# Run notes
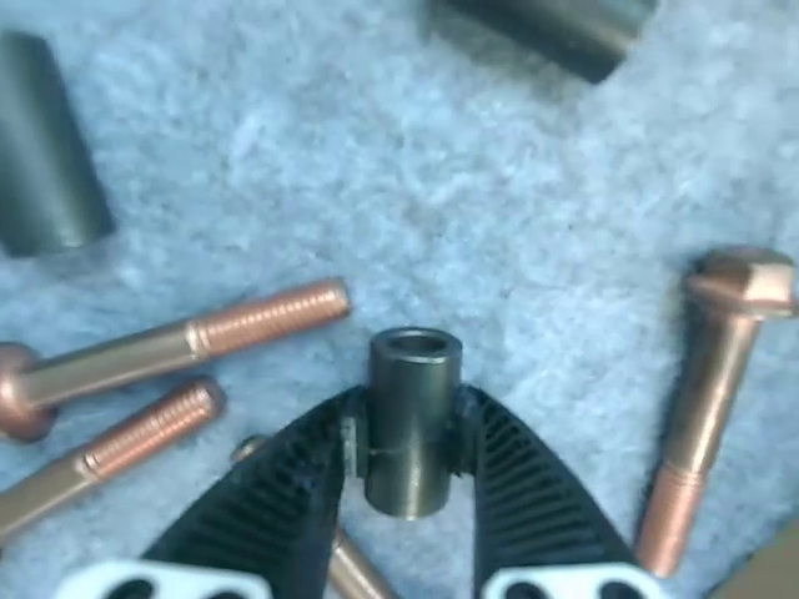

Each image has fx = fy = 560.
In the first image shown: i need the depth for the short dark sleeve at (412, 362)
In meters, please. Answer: 0.10 metres
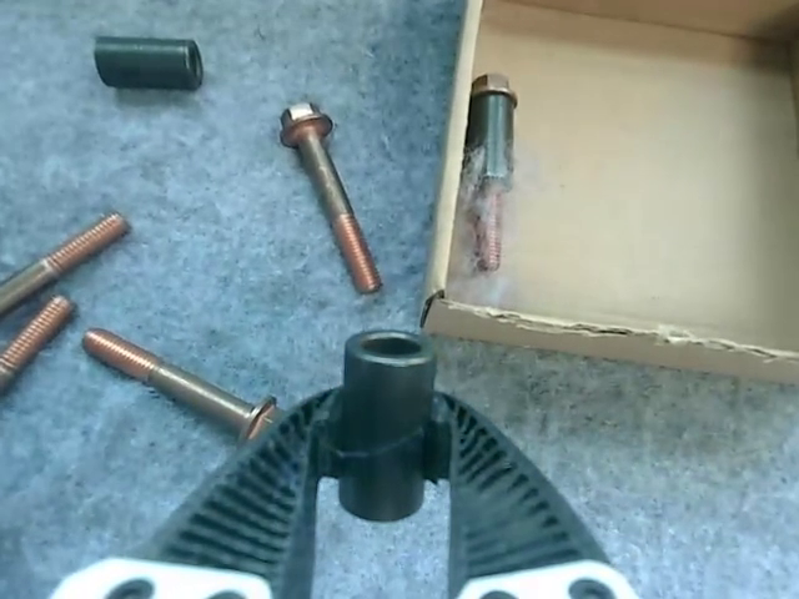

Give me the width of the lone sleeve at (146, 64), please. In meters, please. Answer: 0.02 metres
